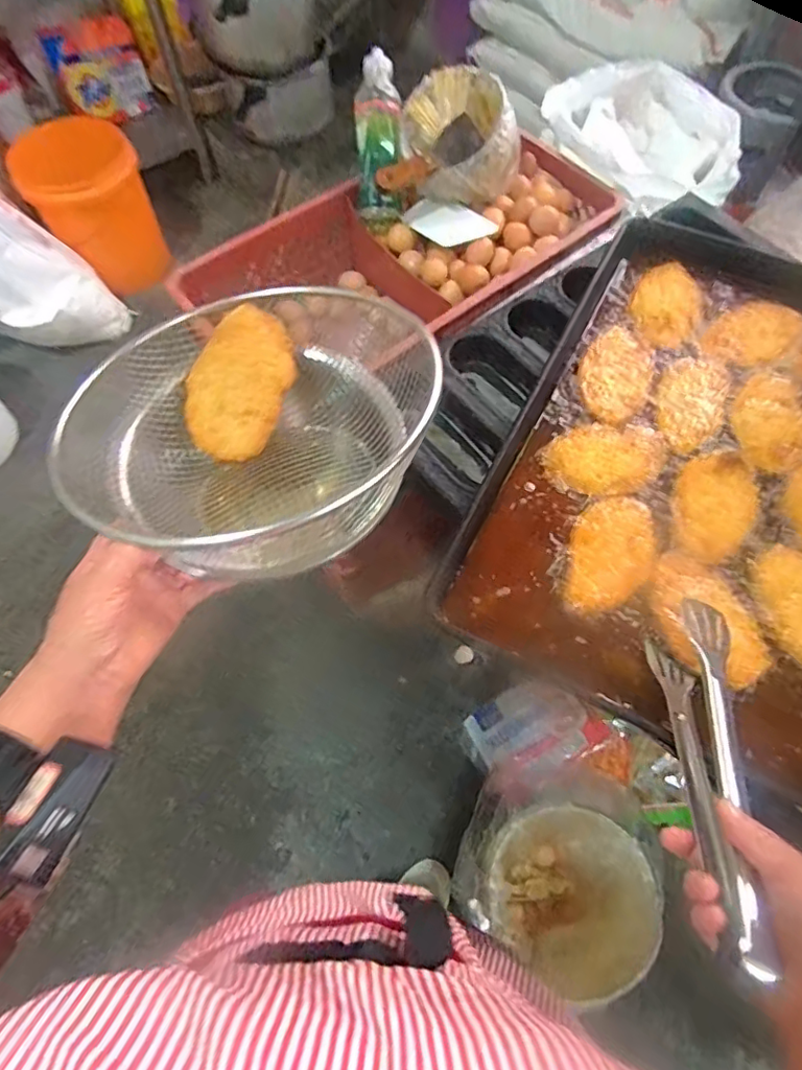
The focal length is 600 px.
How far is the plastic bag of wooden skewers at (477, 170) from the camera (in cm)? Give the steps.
Edges: (469, 64), (469, 207)
Actual size ≈ 21.8 cm
Apparent size = 207 − 64 = 143 px
Distance = focal length × actual size ÷ apparent size = 600 × 21.8 ÷ 143 = 91.5 cm
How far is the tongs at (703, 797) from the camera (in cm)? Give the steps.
Edges: (686, 599), (746, 975)
Actual size ≈ 27.5 cm
Apparent size = √((746 − 686)² + (975 − 599)²) = 381 px
Distance = focal length × actual size ÷ apparent size = 600 × 27.5 ÷ 381 = 43.3 cm
